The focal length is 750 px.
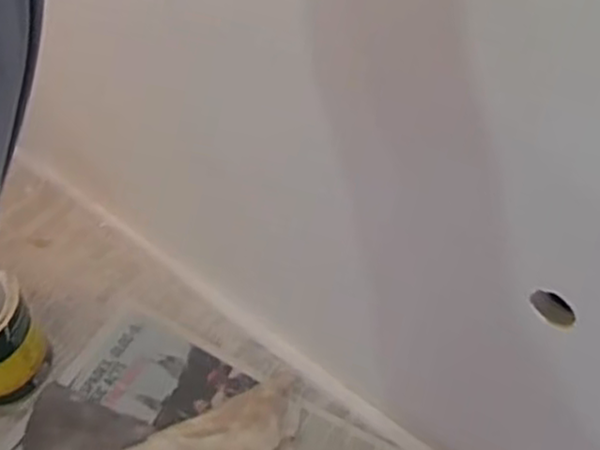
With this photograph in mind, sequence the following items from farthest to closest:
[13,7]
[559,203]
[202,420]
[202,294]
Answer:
[202,294] > [202,420] > [559,203] > [13,7]

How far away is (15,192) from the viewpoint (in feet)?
3.56

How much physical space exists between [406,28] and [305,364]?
0.53 meters

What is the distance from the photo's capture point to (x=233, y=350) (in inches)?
35.17

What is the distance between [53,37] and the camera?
99.3cm

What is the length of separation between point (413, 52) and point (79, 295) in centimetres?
64.0

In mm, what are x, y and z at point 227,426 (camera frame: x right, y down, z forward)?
(-76, 209, 804)

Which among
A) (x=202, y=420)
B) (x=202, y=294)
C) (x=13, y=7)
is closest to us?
(x=13, y=7)

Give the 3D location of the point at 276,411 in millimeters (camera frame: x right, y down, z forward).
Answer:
(-26, 201, 836)

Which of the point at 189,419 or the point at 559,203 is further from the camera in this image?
the point at 189,419

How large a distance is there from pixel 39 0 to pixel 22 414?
74.6cm

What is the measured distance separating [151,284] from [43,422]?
200mm

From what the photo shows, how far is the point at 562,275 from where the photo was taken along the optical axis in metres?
0.51

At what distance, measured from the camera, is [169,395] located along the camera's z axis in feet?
2.85

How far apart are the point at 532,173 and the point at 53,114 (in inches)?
30.39

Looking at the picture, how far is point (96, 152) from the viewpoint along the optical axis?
1.05 meters

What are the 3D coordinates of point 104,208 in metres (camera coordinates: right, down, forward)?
(-0.279, -0.025, 1.064)

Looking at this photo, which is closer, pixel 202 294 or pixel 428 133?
pixel 428 133

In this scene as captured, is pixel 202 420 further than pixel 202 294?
No

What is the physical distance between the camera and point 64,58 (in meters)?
1.01

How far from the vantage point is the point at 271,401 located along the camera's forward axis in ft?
2.77

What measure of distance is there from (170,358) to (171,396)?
0.152ft

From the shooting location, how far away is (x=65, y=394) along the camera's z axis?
877mm
